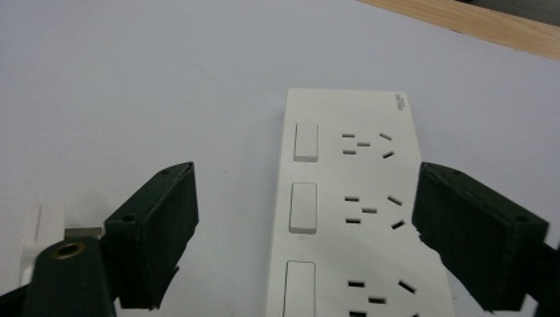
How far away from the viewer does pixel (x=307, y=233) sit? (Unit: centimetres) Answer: About 14.8 centimetres
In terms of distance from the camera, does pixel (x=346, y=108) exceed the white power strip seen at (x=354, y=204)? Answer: Yes
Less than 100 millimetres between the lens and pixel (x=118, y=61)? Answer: No
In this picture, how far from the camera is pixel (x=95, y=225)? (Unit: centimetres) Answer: About 18.0 centimetres
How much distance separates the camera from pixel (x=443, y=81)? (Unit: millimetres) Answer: About 240 millimetres
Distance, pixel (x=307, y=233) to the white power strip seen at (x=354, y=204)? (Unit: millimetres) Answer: About 31 millimetres
